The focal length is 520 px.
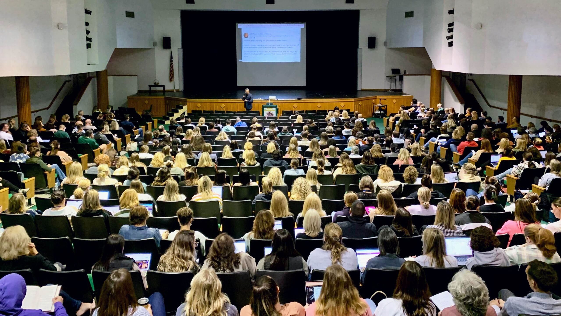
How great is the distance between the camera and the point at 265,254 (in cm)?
482

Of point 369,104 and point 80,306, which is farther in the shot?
point 369,104

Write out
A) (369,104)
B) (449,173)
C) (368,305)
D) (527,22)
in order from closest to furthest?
(368,305) < (449,173) < (527,22) < (369,104)

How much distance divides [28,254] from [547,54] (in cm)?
1186

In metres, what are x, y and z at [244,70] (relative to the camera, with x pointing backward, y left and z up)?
(-24.31, 1.72, 4.11)

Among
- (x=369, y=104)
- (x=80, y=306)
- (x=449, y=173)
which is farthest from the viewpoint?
(x=369, y=104)

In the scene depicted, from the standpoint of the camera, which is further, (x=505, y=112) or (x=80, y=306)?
(x=505, y=112)

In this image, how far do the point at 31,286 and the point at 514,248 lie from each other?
4145 millimetres

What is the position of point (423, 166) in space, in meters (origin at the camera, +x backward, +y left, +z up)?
(-8.55, -2.37, -0.15)

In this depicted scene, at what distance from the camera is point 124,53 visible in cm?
2320

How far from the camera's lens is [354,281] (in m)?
4.16

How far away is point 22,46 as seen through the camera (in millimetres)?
12711

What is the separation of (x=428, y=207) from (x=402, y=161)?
3.12 metres

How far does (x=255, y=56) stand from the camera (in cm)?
2358

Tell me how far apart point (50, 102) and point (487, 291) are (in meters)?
17.6

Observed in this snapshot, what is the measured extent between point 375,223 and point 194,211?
2.23 metres

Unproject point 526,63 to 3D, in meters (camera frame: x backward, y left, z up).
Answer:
(-12.91, -6.16, 2.37)

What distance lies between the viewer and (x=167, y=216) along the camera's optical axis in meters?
6.46

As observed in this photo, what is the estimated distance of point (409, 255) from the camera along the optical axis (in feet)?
17.1

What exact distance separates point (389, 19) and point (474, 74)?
15.5ft

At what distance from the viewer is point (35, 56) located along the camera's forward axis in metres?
13.1

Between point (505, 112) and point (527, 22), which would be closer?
point (527, 22)

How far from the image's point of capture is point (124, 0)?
68.1 feet
